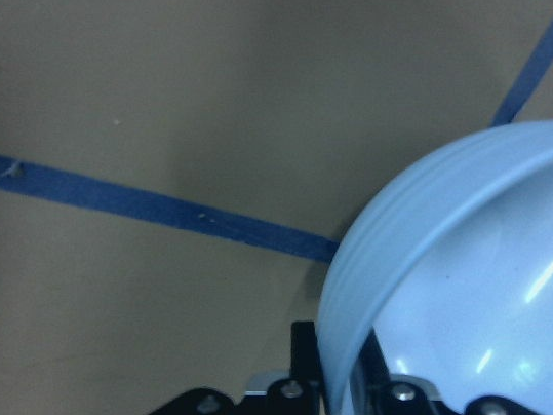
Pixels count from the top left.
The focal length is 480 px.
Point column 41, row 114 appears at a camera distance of 135 mm.
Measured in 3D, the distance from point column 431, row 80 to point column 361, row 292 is 83 mm.
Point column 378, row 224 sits 138 mm from the camera.
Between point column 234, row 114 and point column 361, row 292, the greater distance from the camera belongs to point column 234, row 114.
